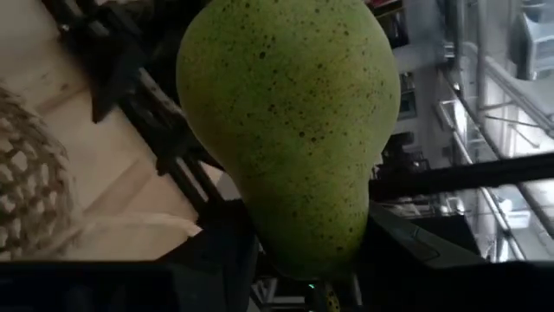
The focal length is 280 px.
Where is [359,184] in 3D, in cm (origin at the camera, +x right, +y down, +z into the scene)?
(2.4, 0.8, 8.2)

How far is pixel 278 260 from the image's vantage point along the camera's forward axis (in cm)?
8.9

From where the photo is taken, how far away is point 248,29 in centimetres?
7.0

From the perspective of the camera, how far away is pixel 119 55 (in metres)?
0.246

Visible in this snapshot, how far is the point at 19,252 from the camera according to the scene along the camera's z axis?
221mm

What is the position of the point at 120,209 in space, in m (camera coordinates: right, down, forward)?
(-0.238, 0.078, 0.419)

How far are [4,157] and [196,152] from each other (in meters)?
0.182

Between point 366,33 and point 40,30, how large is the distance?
480 mm

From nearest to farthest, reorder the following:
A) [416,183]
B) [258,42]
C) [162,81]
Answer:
[258,42] < [162,81] < [416,183]

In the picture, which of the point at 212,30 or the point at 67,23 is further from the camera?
the point at 67,23

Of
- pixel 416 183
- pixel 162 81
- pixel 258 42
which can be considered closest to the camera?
pixel 258 42

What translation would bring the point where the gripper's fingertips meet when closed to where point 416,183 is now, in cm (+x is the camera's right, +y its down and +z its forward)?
(19.7, 2.0, 31.1)

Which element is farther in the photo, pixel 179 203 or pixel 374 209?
pixel 179 203

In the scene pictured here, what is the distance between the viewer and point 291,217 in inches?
3.22

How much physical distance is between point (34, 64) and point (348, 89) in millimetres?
452

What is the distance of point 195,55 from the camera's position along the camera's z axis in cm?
7.4

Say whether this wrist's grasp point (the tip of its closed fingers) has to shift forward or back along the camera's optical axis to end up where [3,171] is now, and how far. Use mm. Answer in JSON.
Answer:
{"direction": "forward", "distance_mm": 104}

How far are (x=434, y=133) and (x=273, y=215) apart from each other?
4615mm

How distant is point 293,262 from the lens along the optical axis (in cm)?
8.7

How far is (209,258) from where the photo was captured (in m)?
0.057

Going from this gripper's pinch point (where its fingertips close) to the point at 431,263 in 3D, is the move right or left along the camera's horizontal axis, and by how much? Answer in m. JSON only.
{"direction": "right", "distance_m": 0.021}

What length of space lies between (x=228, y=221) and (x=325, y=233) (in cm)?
2.8

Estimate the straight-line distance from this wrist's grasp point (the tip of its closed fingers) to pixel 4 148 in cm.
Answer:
24.5

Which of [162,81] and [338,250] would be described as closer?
[338,250]

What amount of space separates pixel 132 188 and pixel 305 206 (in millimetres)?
435

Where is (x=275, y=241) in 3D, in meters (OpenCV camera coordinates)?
(-0.001, 0.026, 0.086)

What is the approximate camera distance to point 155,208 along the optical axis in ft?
1.544
